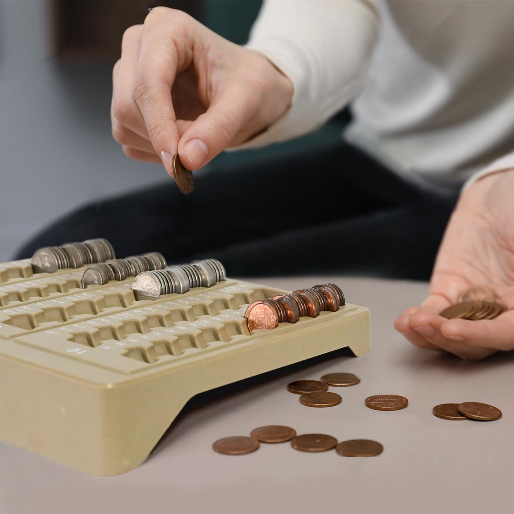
Measured from the camera, the stack of penny near 294,306 is 51.9 cm away.
